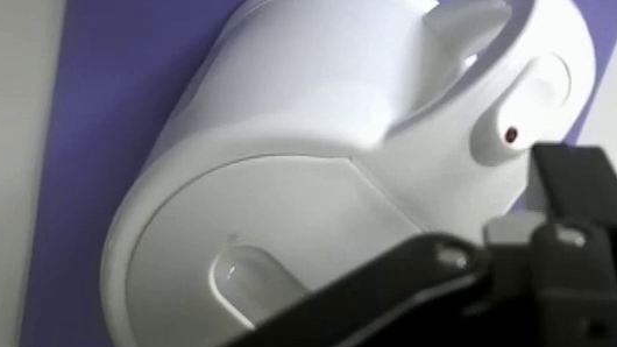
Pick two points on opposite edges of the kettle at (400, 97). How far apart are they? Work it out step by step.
Actual span ≈ 15.6 cm
Edges: (111, 227), (582, 17)
Span in pixels = √((582 - 111)² + (227 - 17)²) = 516 px
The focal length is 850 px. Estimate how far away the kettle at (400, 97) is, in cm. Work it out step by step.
Depth = focal length · actual span / span in pixels = 850 · 15.6 / 516 = 25.7 cm
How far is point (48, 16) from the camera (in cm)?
41.1
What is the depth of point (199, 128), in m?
0.253
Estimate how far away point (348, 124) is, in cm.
24.7
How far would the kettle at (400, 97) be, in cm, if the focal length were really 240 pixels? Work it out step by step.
Depth = focal length · actual span / span in pixels = 240 · 15.6 / 516 = 7.3 cm
